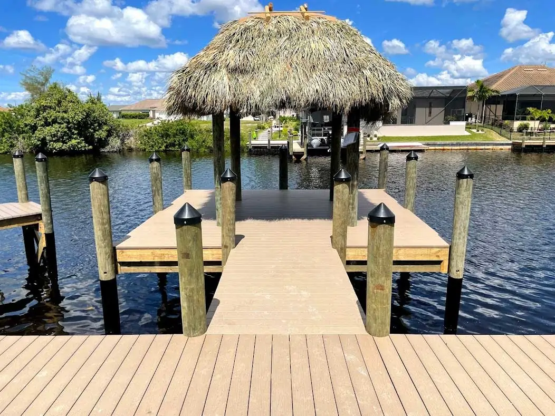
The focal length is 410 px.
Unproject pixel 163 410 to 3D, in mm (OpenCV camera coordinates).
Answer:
(-966, 1722, 3453)

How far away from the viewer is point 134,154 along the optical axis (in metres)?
38.8

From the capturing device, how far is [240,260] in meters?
6.72

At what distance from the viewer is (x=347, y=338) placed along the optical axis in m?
4.51

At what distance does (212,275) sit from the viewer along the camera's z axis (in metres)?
10.4

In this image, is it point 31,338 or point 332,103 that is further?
point 332,103

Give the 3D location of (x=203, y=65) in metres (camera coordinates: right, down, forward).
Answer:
(-1.46, -2.80, 8.00)

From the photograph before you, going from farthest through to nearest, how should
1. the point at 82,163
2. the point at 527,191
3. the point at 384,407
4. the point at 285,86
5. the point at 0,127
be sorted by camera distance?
the point at 0,127 > the point at 82,163 > the point at 527,191 > the point at 285,86 > the point at 384,407

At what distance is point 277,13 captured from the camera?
29.0 feet

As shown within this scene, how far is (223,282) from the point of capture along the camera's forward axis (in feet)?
19.3

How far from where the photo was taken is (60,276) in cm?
1027

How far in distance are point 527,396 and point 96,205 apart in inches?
236

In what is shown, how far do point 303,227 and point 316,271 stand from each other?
7.59 feet

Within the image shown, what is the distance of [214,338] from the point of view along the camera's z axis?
4.54 meters

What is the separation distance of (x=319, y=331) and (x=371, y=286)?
2.59 feet

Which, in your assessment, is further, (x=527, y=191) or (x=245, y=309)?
(x=527, y=191)

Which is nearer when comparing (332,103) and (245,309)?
(245,309)

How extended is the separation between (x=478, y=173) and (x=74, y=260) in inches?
891

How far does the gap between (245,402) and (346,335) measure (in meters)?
1.51

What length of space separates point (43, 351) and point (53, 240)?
21.0 feet

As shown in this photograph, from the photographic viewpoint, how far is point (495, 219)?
1445 cm

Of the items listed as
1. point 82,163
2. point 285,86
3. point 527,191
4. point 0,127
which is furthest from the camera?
point 0,127

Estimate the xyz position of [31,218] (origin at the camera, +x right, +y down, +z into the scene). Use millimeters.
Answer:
(-5974, 257, 9883)
